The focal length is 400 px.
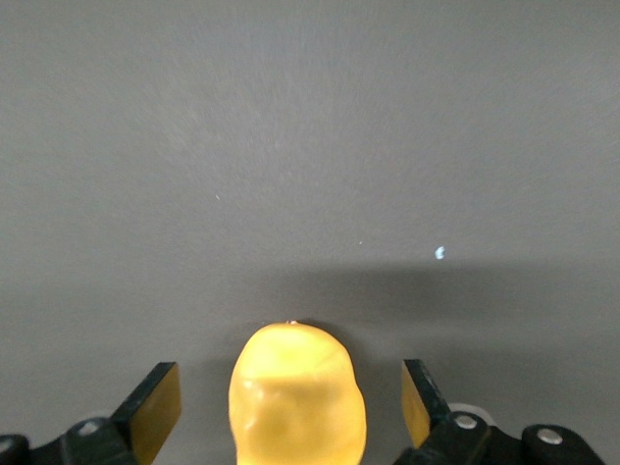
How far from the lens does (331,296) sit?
21.7 centimetres

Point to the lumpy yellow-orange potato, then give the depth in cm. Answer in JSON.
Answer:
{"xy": [297, 403], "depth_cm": 17.0}

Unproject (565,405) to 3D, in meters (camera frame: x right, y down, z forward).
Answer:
(0.141, 0.096, 0.213)

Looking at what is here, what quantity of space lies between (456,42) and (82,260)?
0.779ft

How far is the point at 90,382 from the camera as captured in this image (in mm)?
227

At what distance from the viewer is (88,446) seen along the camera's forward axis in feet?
0.32

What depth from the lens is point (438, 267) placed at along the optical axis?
21.3 cm

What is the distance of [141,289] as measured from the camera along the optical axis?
0.22m

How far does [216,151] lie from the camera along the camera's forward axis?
217 millimetres

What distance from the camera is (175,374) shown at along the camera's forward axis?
15.0 centimetres

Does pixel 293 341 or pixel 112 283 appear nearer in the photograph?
pixel 293 341

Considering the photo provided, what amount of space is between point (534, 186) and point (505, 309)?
6.8 cm

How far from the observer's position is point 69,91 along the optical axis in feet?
0.72

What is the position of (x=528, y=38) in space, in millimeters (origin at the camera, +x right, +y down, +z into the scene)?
(115, -102, 205)

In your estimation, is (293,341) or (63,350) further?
(63,350)

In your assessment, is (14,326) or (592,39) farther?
(14,326)

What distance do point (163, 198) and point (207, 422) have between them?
130 millimetres

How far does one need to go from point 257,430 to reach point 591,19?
26.1 centimetres
